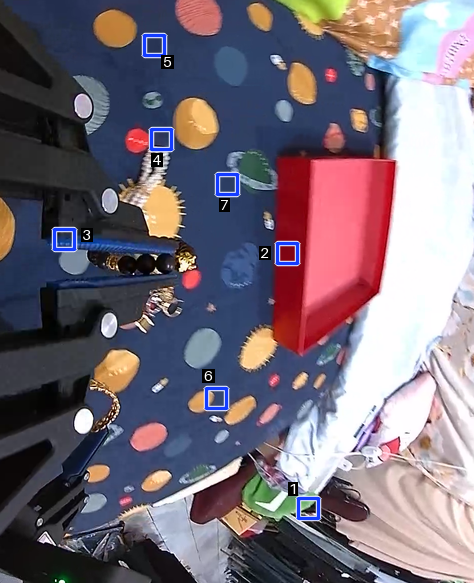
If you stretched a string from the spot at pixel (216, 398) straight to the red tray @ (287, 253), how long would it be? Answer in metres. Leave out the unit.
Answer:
0.206
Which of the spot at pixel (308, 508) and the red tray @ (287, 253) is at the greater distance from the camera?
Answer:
spot at pixel (308, 508)
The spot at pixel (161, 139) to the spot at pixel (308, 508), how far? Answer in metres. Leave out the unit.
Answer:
1.721
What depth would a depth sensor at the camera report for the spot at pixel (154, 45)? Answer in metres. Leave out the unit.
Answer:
0.181
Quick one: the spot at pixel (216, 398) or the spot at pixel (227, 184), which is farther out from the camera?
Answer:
spot at pixel (216, 398)
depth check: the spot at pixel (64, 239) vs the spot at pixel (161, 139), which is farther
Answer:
spot at pixel (161, 139)
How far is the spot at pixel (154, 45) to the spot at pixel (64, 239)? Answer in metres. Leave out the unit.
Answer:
0.216
